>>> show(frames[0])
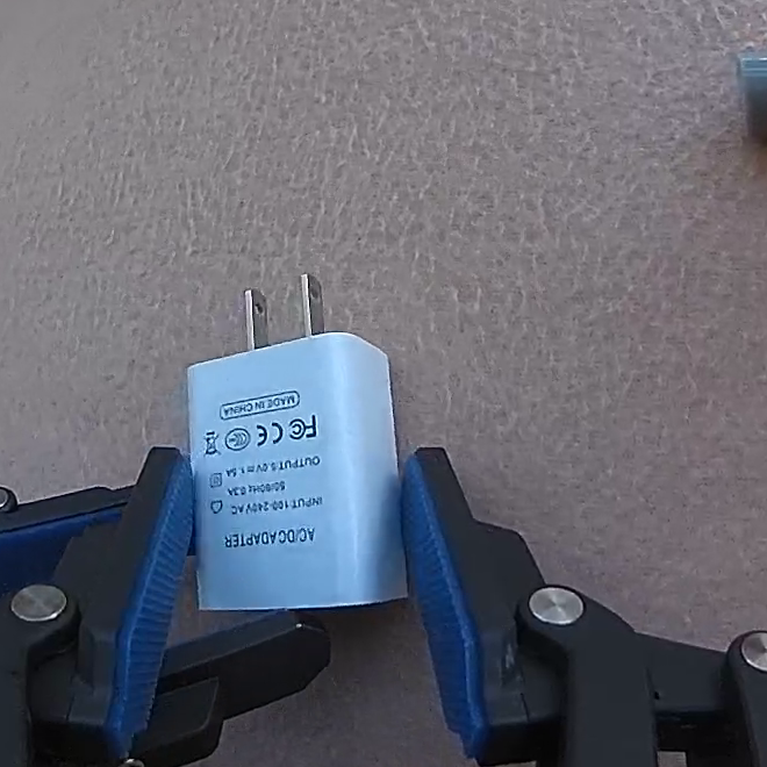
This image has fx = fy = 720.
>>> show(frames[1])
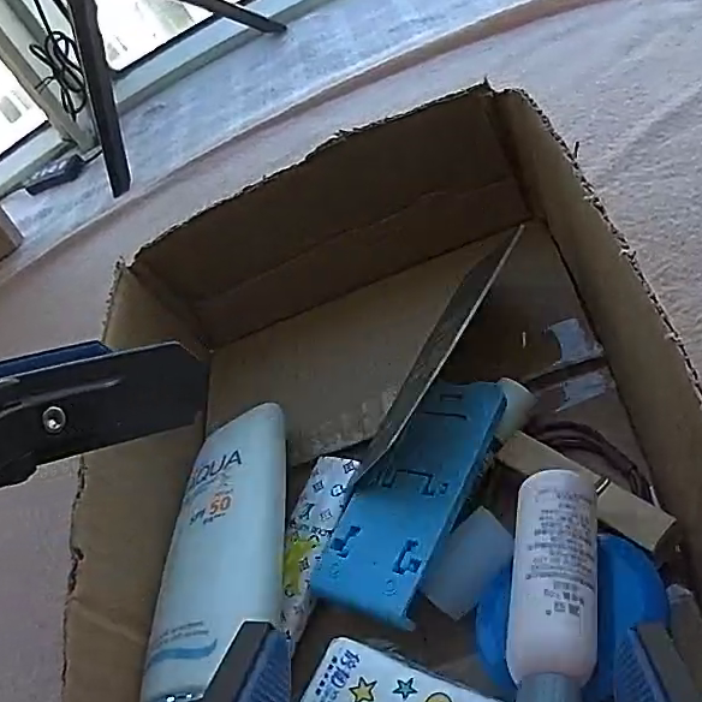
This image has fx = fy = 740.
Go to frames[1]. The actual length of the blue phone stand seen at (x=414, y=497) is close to 7.7 centimetres.
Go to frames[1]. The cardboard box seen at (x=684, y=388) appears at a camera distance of 15.9 centimetres.
